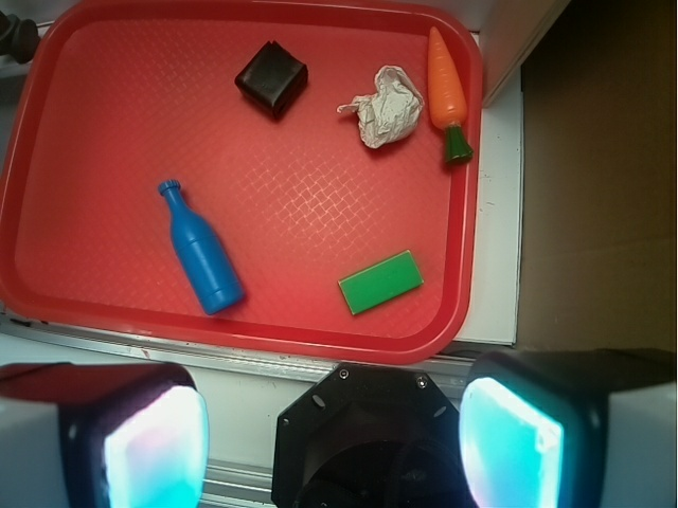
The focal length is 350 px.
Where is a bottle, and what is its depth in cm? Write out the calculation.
Pixel: (201, 254)
Edge pixels: (165, 182), (227, 307)
Size in the image = sqrt((227 - 165)^2 + (307 - 182)^2) = 140 px
Physical size: about 11.2 cm
Distance from the camera = focal length * physical size / size in the image = 350 * 11.2 / 140 = 28.0 cm
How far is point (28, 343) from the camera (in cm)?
28.9
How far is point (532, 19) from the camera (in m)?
0.22
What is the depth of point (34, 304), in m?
0.29
